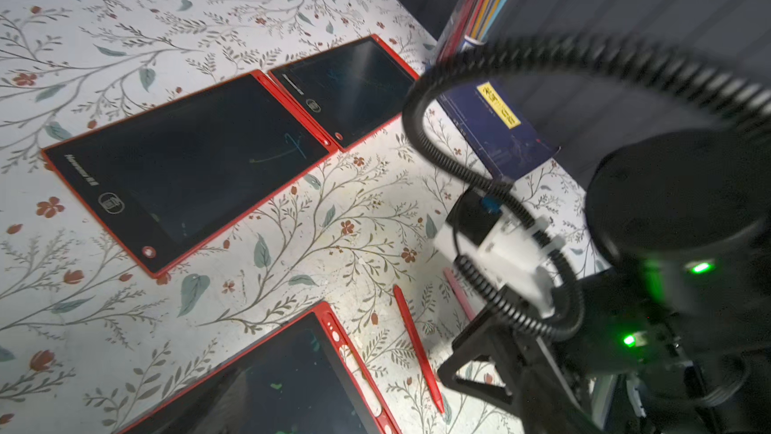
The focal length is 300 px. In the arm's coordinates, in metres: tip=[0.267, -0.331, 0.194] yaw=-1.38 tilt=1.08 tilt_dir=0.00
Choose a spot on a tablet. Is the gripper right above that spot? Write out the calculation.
Tablet: pixel (277, 408)
Going straight down, the gripper lands at: (303, 406)
Error right in the picture ~ -0.019 m
Error up in the picture ~ -0.001 m
Picture right, in the arm's axes = (cos(yaw), sin(yaw)) = (cos(-1.38), sin(-1.38)) = (0.190, -0.982)
Picture up, in the arm's axes = (-sin(yaw), cos(yaw)) = (0.982, 0.190)
Move = error right * picture right + error up * picture up = -0.019 * (0.190, -0.982) + (-0.001) * (0.982, 0.190) = (-0.005, 0.018) m
Target = tip + move = (0.267, -0.331) + (-0.005, 0.018) = (0.262, -0.313) m
Distance to move = sqrt((-0.005)**2 + 0.018**2) = 0.019 m
Lined up (within 0.02 m)? 0.019 < 0.02, so yes
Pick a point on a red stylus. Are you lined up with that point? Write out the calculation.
Red stylus: pixel (418, 348)
Going straight down, the gripper lands at: (303, 406)
Error right in the picture ~ 0.102 m
Error up in the picture ~ 0.045 m
Picture right, in the arm's axes = (cos(yaw), sin(yaw)) = (cos(-1.38), sin(-1.38)) = (0.190, -0.982)
Picture up, in the arm's axes = (-sin(yaw), cos(yaw)) = (0.982, 0.190)
Move = error right * picture right + error up * picture up = 0.102 * (0.190, -0.982) + 0.045 * (0.982, 0.190) = (0.064, -0.092) m
Target = tip + move = (0.267, -0.331) + (0.064, -0.092) = (0.331, -0.423) m
Distance to move = sqrt(0.064**2 + (-0.092)**2) = 0.112 m
Lined up (within 0.02 m)? 0.112 >= 0.02, so no
